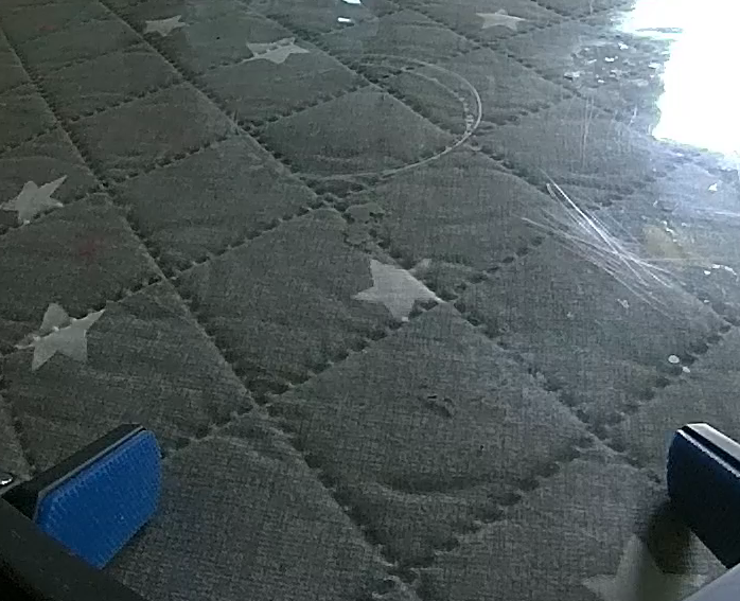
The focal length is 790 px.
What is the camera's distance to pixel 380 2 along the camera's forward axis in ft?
1.174

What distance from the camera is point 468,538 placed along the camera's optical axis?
0.489 ft

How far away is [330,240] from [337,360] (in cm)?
4.7

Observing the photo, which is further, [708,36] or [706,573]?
[708,36]

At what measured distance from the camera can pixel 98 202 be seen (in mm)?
241

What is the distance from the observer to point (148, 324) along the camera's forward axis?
0.647 ft

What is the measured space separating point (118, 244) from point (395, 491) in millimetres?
117

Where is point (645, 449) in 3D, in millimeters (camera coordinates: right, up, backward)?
(60, -33, -162)

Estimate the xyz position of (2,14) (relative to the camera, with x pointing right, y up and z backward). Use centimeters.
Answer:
(-20.9, 15.7, -38.7)

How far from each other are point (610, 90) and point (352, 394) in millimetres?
176

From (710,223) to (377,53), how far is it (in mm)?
158

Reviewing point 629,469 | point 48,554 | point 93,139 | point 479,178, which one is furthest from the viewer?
point 93,139

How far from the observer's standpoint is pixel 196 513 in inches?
6.12

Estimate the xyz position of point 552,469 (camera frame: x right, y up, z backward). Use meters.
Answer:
(0.038, -0.036, -0.160)

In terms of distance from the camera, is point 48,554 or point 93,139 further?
point 93,139

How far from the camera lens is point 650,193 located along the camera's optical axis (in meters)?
0.233

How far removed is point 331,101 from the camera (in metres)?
0.284

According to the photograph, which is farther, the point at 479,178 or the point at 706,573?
the point at 479,178

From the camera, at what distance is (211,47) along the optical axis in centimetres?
32.6

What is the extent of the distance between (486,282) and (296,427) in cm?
6.6

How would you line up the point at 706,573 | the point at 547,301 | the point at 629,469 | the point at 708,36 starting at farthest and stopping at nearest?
the point at 708,36 > the point at 547,301 > the point at 629,469 > the point at 706,573

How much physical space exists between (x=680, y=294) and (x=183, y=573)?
14.2 cm

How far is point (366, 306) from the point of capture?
20.0cm
